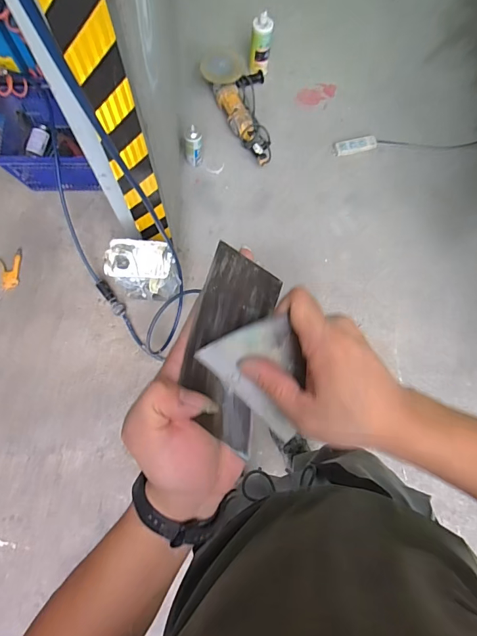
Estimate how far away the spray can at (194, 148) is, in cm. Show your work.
Edge pixels: (193, 125), (193, 166)
Physical size ~ 16.1 cm
Size in the image = 166 - 125 = 41 px
Focal length ~ 390 px
Depth = focal length * physical size / size in the image = 390 * 16.1 / 41 = 153.1 cm
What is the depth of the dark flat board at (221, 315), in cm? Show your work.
Edge pixels: (246, 258), (210, 434)
Physical size ~ 13.3 cm
Size in the image = sqrt((246 - 210)**2 + (434 - 258)**2) = 180 px
Depth = focal length * physical size / size in the image = 390 * 13.3 / 180 = 28.8 cm
